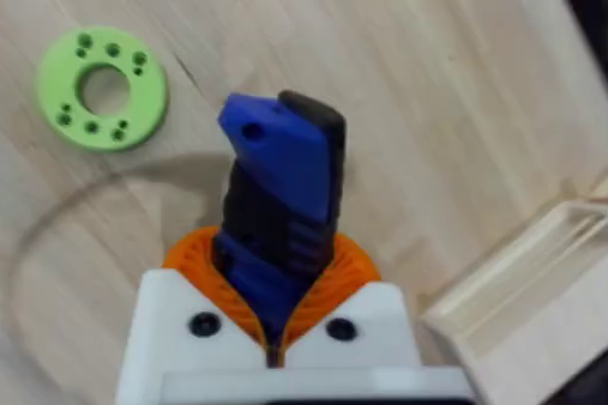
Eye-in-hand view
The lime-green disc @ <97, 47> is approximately 3.4 inches in width.
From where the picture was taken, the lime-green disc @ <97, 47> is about 12.1 inches away.
